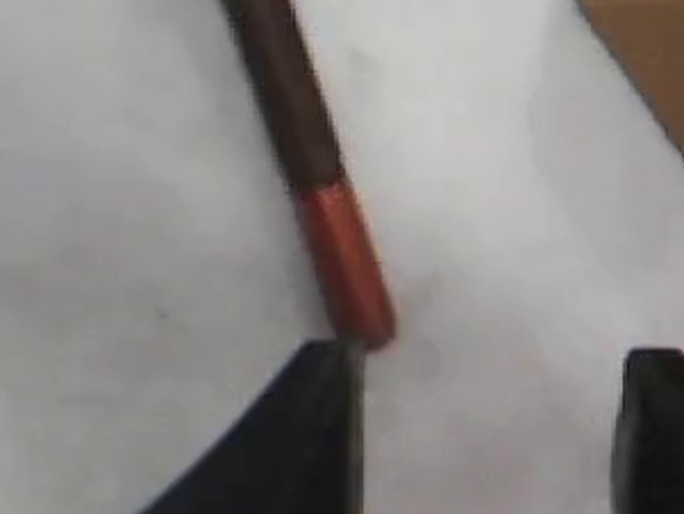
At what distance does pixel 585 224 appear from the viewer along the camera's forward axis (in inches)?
7.88

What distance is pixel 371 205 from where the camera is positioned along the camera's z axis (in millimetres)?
181

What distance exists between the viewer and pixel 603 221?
0.202 metres

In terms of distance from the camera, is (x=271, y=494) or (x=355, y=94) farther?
(x=355, y=94)

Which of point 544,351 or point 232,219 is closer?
point 232,219

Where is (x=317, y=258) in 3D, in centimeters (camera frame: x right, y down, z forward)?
(-0.4, 0.0, 17.3)

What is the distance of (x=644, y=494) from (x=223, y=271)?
0.080 m

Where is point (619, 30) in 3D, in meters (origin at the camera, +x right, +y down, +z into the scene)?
(0.048, -0.039, 0.190)

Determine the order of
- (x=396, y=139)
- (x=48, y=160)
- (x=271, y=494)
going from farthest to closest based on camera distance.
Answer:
(x=396, y=139) → (x=48, y=160) → (x=271, y=494)

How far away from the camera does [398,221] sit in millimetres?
183

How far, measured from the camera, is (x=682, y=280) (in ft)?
0.695

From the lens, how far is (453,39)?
185 millimetres

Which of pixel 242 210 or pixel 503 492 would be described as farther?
pixel 503 492

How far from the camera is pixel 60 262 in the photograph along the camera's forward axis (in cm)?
16.1

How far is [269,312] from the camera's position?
0.175m

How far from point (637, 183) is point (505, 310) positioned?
0.037m

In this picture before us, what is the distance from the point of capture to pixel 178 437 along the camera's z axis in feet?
0.560

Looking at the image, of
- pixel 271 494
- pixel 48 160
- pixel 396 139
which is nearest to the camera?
pixel 271 494

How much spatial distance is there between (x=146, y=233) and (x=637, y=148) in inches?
3.63

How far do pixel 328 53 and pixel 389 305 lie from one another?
0.041 meters

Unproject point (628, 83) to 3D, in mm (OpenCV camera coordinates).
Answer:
(53, -32, 202)

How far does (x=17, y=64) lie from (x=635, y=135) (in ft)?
0.356
